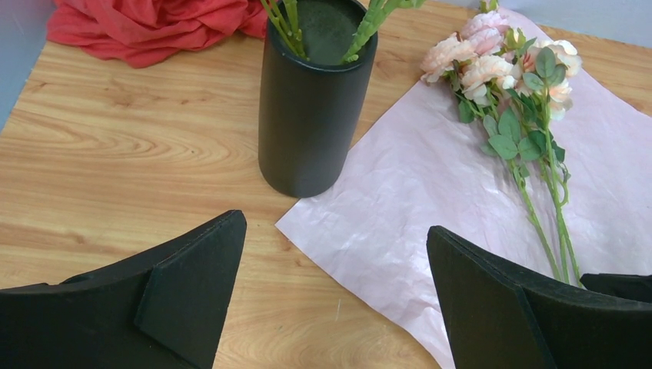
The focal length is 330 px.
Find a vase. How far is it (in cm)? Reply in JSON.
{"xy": [313, 91], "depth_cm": 21.4}
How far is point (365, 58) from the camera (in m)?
0.209
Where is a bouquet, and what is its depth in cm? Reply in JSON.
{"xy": [506, 72], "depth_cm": 42.6}
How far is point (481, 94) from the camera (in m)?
0.436
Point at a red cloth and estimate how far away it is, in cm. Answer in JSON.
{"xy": [134, 31], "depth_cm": 36.7}
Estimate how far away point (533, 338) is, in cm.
6.9
